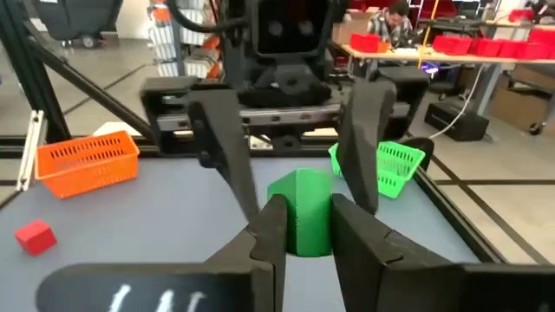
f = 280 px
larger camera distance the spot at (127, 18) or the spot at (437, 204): the spot at (127, 18)
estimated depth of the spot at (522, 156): 2.31 m
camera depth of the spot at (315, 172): 0.11 m
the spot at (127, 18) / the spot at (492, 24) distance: 4.56 m
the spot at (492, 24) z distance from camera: 2.88 m
